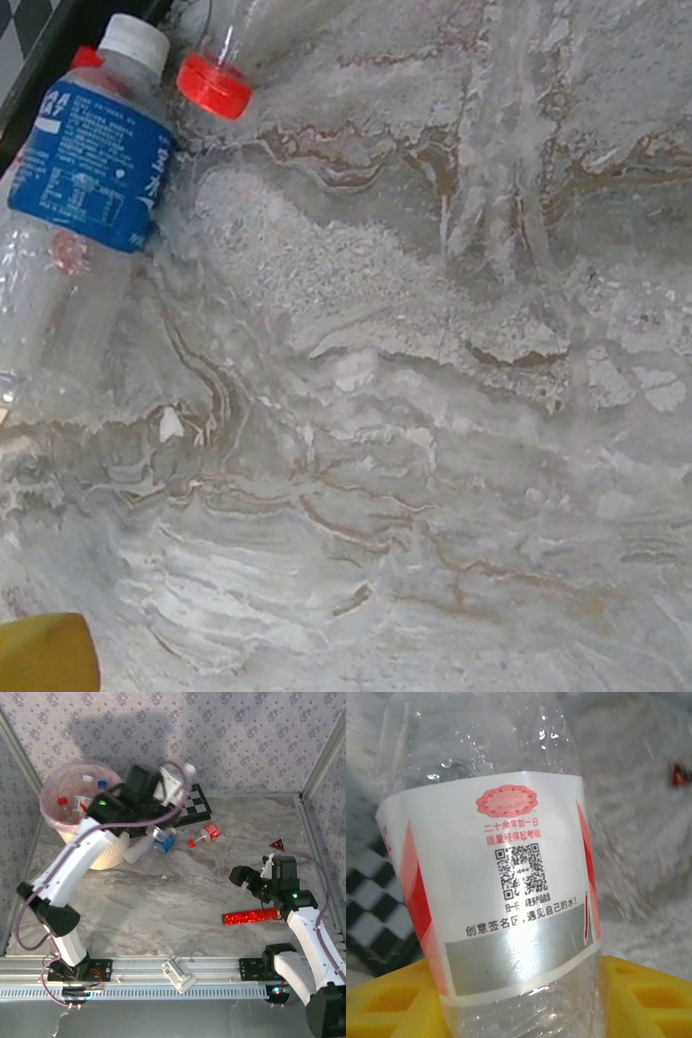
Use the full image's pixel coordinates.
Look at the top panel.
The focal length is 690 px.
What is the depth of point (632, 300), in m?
0.21
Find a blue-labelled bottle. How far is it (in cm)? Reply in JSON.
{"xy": [67, 224], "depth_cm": 33.6}
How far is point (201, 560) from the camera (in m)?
0.34
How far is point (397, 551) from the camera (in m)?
0.26
